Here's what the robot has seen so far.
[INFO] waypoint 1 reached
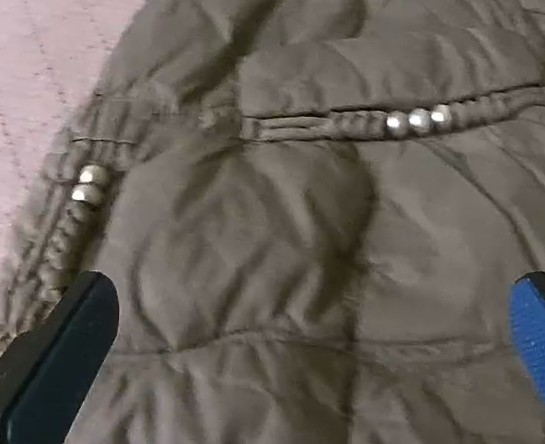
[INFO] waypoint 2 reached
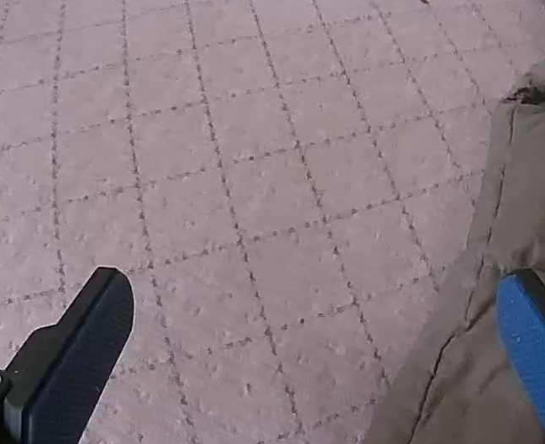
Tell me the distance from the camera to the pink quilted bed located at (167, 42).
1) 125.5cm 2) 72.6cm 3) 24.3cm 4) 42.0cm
3
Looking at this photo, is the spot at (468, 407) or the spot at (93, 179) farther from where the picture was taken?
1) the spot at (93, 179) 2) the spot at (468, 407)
1
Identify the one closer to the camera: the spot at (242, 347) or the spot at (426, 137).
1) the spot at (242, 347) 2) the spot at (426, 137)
1
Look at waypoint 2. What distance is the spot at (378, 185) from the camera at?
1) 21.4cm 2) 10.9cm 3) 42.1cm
1
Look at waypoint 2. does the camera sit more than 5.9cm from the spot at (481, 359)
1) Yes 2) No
1
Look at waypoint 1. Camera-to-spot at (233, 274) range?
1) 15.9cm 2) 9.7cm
1
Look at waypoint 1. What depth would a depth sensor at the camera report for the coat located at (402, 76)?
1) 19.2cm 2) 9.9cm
1
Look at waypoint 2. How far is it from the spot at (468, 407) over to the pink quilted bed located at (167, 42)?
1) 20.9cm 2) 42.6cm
1
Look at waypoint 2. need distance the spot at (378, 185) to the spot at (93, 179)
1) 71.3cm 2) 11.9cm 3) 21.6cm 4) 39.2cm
2
